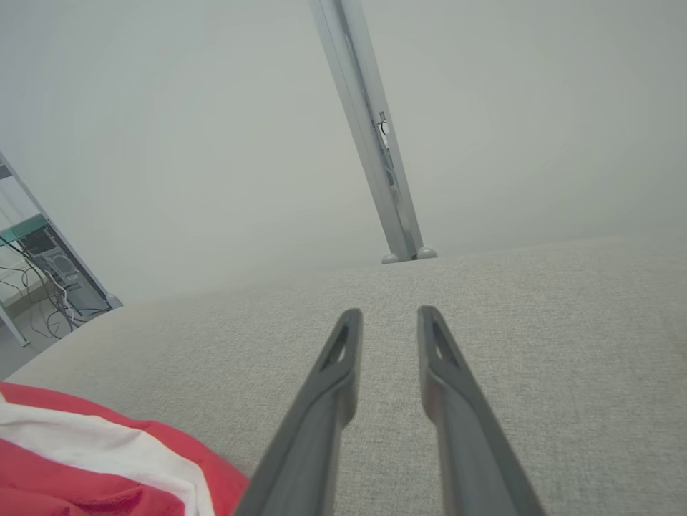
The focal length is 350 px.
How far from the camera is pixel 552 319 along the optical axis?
23.3cm

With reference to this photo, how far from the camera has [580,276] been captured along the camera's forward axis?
0.27m

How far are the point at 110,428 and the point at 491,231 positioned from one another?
578mm

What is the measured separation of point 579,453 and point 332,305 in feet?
0.80

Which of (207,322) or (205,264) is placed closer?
(207,322)

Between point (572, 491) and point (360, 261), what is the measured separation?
608 mm

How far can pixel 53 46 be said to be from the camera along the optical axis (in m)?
0.75

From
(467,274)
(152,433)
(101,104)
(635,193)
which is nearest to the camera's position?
(152,433)

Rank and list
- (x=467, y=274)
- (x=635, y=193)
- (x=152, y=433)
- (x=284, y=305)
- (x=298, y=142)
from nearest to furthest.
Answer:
1. (x=152, y=433)
2. (x=467, y=274)
3. (x=284, y=305)
4. (x=635, y=193)
5. (x=298, y=142)

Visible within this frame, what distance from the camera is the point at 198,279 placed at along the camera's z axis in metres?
0.95

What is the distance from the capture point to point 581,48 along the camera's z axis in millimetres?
429

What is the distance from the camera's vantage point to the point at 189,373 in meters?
0.34

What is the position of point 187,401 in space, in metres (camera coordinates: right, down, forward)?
(-0.127, 0.118, 0.300)

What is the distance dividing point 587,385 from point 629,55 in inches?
18.60

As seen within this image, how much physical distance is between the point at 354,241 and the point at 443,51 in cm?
37.1

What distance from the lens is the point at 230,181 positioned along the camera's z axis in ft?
2.49

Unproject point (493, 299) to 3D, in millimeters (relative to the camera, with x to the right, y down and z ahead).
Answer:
(122, 35, 276)

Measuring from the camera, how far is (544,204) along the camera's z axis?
54.4 cm

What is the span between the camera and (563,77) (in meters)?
0.45

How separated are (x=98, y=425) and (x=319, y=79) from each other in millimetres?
553

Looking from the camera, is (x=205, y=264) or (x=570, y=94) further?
(x=205, y=264)

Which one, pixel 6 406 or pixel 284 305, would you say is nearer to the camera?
pixel 6 406

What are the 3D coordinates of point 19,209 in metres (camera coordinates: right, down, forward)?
(-1.050, -0.157, 1.217)
